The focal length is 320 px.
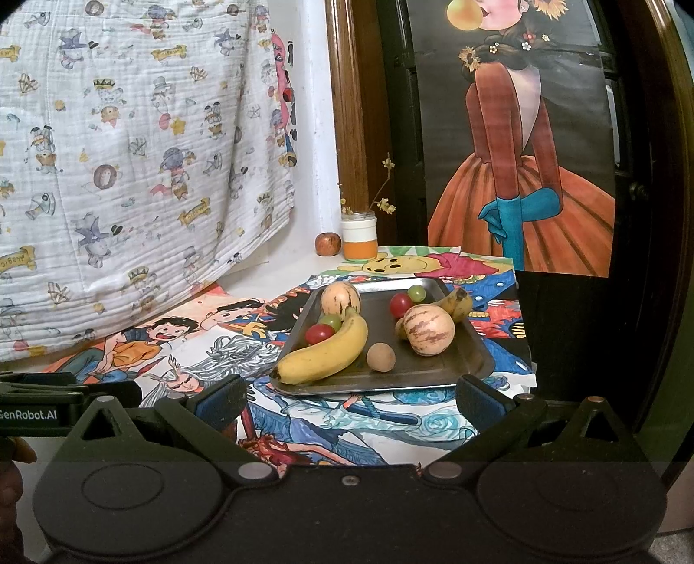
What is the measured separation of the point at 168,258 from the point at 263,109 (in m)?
0.377

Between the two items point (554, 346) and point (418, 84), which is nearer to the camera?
point (418, 84)

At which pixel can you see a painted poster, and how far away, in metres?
(519, 172), 0.787 metres

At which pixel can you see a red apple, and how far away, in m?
(328, 244), 0.793 m

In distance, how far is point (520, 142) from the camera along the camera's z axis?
755 mm

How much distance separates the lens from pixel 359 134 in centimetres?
74.1

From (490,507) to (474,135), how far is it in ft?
3.213

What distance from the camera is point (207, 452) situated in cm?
5.9

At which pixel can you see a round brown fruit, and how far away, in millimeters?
(380, 356), 295 millimeters

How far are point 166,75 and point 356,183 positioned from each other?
1.739 feet

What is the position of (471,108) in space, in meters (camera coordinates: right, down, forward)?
(0.351, -0.556, 0.779)

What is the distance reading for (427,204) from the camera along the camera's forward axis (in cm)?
94.3

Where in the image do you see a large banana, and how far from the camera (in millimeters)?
(325, 353), 287 millimeters

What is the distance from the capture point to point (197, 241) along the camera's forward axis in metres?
0.486

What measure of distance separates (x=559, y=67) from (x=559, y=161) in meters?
0.301

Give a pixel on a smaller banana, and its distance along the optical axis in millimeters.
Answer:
[455,303], 308 millimeters

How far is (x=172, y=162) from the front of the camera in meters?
0.415

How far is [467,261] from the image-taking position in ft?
2.153

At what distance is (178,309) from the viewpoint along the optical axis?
47.5cm

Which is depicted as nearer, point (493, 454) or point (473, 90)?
point (493, 454)

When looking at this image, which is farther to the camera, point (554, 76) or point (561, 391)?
point (561, 391)

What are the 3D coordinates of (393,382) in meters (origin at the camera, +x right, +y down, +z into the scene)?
(0.038, 0.074, 0.284)

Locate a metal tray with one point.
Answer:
(472, 368)
